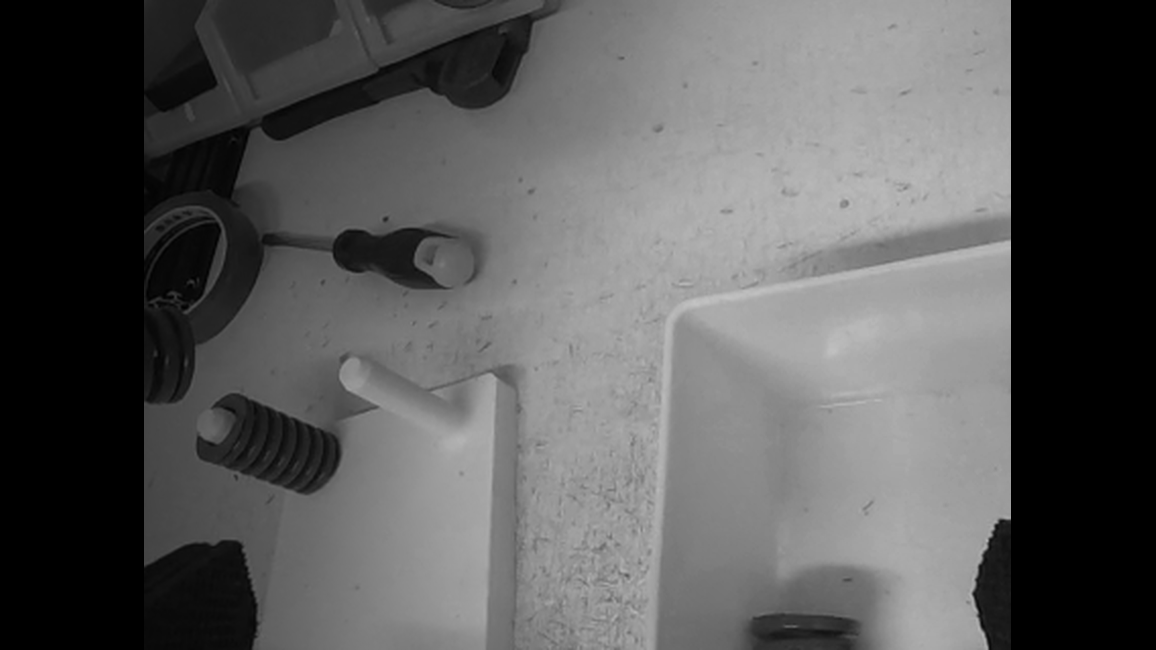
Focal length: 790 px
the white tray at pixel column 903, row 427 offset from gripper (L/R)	Right: 0.09 metres.
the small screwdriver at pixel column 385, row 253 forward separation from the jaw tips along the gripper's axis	0.28 metres.
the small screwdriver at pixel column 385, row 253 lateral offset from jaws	Left: 0.11 metres.
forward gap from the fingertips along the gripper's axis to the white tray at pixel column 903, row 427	0.13 metres.
